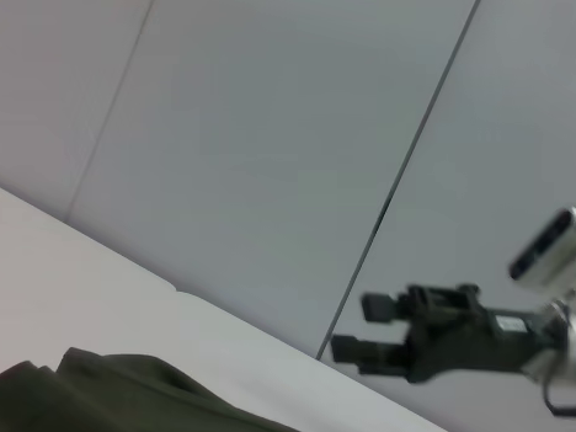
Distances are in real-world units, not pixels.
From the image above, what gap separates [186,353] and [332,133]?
31.9 centimetres

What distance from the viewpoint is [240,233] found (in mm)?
905

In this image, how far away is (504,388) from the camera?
2.629 ft

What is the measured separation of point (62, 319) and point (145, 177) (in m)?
0.33

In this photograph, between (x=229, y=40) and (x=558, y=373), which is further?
(x=229, y=40)

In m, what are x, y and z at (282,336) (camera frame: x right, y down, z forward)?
(-0.006, 0.141, 0.880)

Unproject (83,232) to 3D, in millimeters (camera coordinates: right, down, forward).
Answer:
(-265, 21, 975)

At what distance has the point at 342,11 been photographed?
0.87 meters

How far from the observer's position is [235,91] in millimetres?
912

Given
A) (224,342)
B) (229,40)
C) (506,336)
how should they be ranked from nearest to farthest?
(506,336)
(224,342)
(229,40)

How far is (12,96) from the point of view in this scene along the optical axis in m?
1.01

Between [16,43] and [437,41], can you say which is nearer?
[437,41]

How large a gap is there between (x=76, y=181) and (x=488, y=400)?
57.2 centimetres

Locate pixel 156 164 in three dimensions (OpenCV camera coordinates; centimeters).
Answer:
(-16.5, -6.5, 94.4)

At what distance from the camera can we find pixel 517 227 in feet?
2.65

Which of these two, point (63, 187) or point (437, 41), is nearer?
point (437, 41)

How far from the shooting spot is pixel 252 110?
905 mm

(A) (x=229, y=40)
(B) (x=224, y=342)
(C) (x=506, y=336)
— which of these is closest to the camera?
(C) (x=506, y=336)

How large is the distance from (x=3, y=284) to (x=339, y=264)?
36.6cm

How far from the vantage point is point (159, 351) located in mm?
679

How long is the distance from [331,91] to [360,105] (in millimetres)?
38

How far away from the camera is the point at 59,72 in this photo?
3.247 feet

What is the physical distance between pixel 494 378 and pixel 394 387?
0.11 metres
